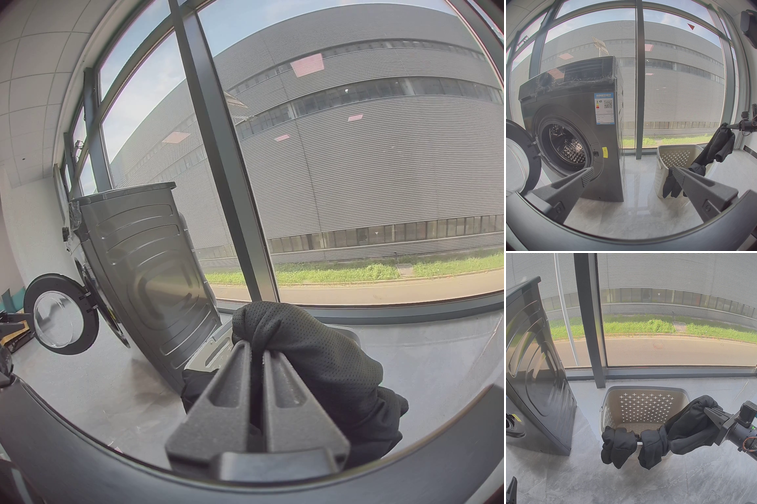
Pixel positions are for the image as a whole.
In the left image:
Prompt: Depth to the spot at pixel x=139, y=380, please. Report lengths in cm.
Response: 69.9 cm

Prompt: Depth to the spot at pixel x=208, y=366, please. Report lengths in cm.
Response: 40.2 cm

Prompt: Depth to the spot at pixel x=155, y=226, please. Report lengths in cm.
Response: 57.6 cm

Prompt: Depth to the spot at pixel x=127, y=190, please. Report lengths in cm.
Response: 48.0 cm

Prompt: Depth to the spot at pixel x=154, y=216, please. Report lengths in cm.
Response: 57.3 cm

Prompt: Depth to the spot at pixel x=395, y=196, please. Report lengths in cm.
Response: 48.4 cm

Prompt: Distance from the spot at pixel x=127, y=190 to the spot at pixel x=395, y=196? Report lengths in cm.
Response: 93.7 cm

